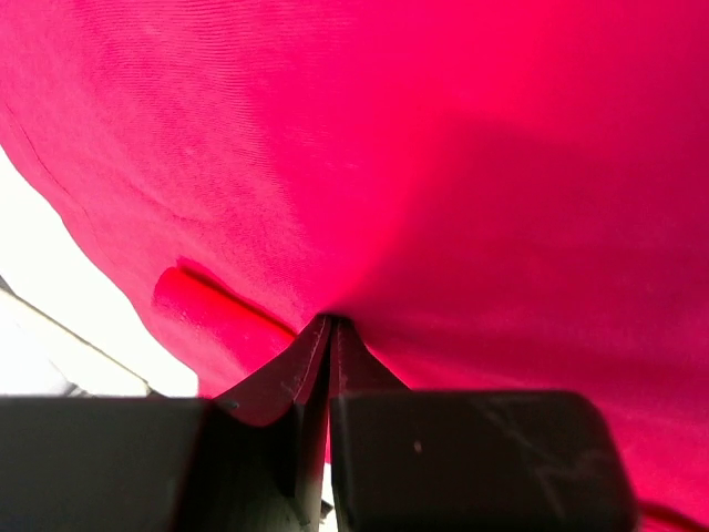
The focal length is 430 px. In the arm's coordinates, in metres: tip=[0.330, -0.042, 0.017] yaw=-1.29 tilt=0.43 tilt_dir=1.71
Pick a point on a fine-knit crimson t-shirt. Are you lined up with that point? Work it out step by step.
Fine-knit crimson t-shirt: at (442, 167)
Going straight down, the gripper lands at: (336, 318)
Gap right in the picture ~ 0.027 m
Gap up in the picture ~ 0.069 m
Picture right, in the arm's axes = (cos(yaw), sin(yaw)) = (cos(-1.29), sin(-1.29)) = (0.277, -0.961)
Picture up, in the arm's axes = (-sin(yaw), cos(yaw)) = (0.961, 0.277)
Move = gap right * picture right + gap up * picture up = 0.027 * (0.277, -0.961) + 0.069 * (0.961, 0.277) = (0.074, -0.007) m
Goal = tip + move = (0.330, -0.042) + (0.074, -0.007) = (0.404, -0.049) m
Distance to move = sqrt(0.074**2 + (-0.007)**2) = 0.074 m
Lined up (within 0.02 m)? 0.074 >= 0.02, so no
